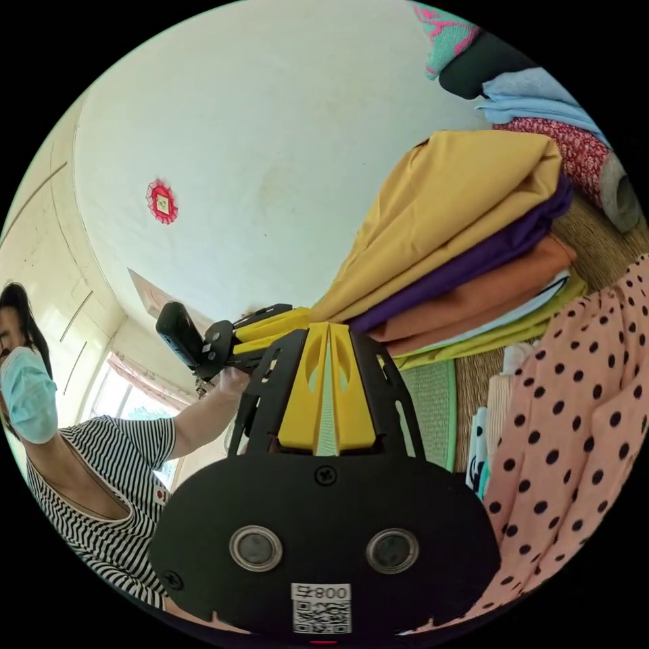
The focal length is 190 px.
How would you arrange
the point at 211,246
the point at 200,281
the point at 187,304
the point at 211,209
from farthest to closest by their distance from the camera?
the point at 187,304 > the point at 200,281 > the point at 211,246 > the point at 211,209

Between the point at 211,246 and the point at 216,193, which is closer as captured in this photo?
the point at 216,193

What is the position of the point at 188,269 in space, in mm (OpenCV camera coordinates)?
(-906, -394, 1002)

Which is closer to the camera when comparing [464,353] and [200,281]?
[464,353]

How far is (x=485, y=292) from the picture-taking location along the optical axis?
0.127 m

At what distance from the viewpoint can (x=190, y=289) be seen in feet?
3.924

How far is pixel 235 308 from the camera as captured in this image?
4.204ft

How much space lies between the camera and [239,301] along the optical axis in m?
1.189

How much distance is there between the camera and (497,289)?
0.389ft

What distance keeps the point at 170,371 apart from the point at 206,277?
2588 mm

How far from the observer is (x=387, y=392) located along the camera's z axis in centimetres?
7.5

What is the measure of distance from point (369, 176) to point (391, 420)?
0.628 metres

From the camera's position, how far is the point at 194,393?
8.523ft

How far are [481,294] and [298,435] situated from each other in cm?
17.2

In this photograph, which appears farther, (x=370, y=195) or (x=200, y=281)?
(x=200, y=281)

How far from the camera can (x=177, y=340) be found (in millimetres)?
169

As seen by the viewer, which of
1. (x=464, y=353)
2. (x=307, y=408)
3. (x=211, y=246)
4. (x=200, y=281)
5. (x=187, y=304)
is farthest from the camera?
(x=187, y=304)

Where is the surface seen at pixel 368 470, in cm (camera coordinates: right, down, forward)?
(1.2, 4.0, 4.6)

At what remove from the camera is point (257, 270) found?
35.63 inches

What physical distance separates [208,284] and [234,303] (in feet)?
0.737

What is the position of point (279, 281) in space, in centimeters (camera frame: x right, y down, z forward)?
(-25.1, -25.2, 94.7)

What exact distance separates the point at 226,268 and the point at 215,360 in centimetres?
93.9
